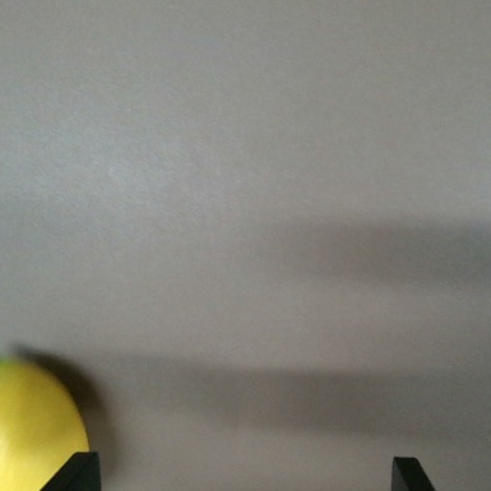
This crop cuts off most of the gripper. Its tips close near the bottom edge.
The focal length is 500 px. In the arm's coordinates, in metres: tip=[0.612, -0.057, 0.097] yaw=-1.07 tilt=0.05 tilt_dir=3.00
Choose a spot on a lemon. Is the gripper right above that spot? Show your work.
Lemon: pixel (8, 431)
Going straight down, the gripper lands at: (265, 385)
Offset right in the picture ~ -0.092 m
Offset up in the picture ~ 0.009 m (measured parallel to the ground, though from here the point appears below the landing spot)
Picture right, in the arm's axes = (cos(yaw), sin(yaw)) = (cos(-1.07), sin(-1.07)) = (0.480, -0.877)
Picture up, in the arm's axes = (-sin(yaw), cos(yaw)) = (0.877, 0.480)
Move = offset right * picture right + offset up * picture up = -0.092 * (0.480, -0.877) + 0.009 * (0.877, 0.480) = (-0.036, 0.085) m
Target = tip + move = (0.612, -0.057) + (-0.036, 0.085) = (0.576, 0.028) m
Distance to move = sqrt((-0.036)**2 + 0.085**2) = 0.092 m
Lined up (within 0.02 m)? 0.092 >= 0.02, so no
